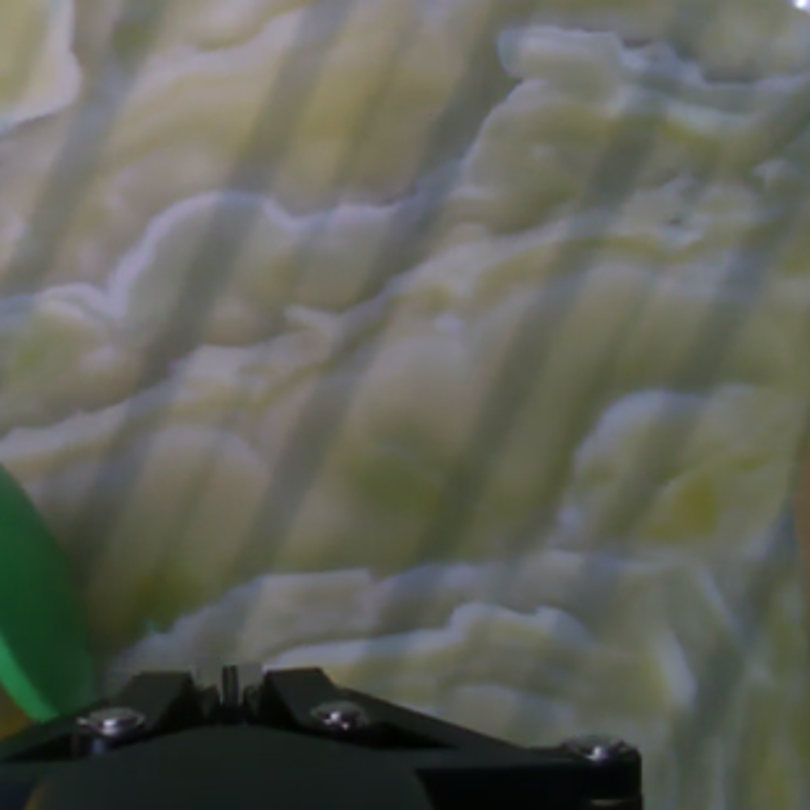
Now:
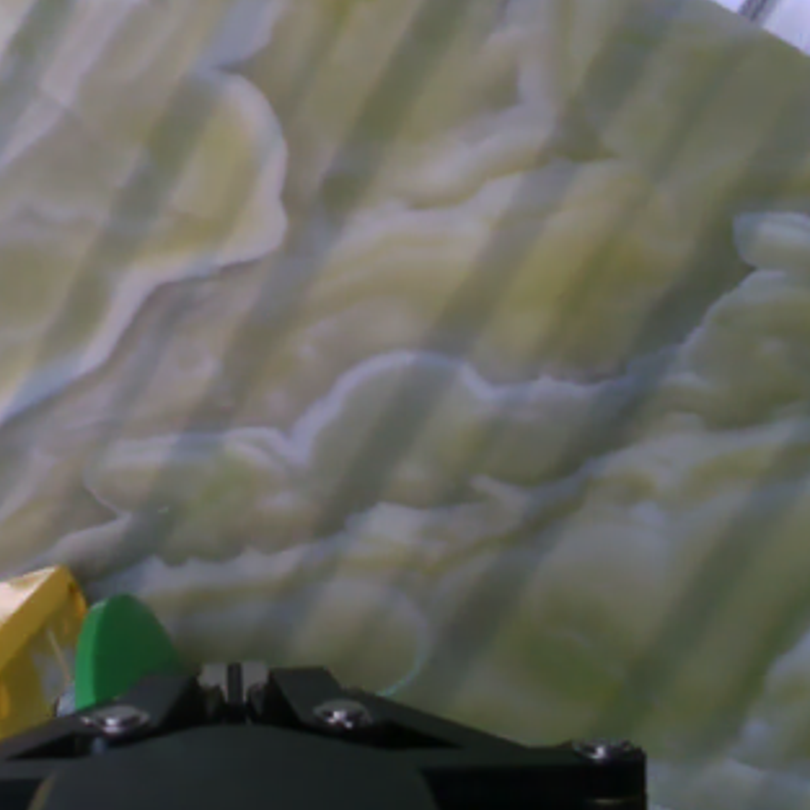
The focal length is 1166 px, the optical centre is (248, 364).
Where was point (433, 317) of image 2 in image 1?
[232, 154]
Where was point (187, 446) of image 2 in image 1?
[0, 311]
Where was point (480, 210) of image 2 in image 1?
[265, 46]
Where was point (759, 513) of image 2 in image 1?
[550, 310]
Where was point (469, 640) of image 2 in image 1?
[301, 470]
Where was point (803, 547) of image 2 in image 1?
[592, 337]
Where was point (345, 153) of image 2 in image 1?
[129, 0]
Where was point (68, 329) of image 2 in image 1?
out of view
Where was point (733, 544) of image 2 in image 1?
[531, 343]
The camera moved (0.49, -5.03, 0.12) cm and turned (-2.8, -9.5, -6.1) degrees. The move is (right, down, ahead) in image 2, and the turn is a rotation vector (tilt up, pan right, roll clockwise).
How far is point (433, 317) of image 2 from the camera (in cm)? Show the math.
In image 1: (232, 154)
Lens distortion: small
Corrected for the turn = (232, 154) rotated by (2.8, 9.5, 6.1) degrees = (453, 101)
Parallax in y = 101 - 317 = -216 px
Pixels from centre = 101 - 364 = -263 px
Depth = (focal length * move down - pixels from centre * move ahead) / parallax = (1166 * (-5.03) - (-263) * 0.12) / (-216) = (-5864.98 - (-31.56)) / (-216) = -5833.42 / (-216) = 27.0 cm
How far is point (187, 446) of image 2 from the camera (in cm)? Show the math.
In image 1: (0, 311)
Lens distortion: small
Corrected for the turn = (0, 311) rotated by (2.8, 9.5, 6.1) degrees = (206, 240)
Parallax in y = 240 - 446 = -206 px
Pixels from centre = 240 - 364 = -124 px
Depth = (focal length * move down - pixels from centre * move ahead) / parallax = (1166 * (-5.03) - (-124) * 0.12) / (-206) = (-5864.98 - (-14.88)) / (-206) = -5850.1 / (-206) = 28.4 cm
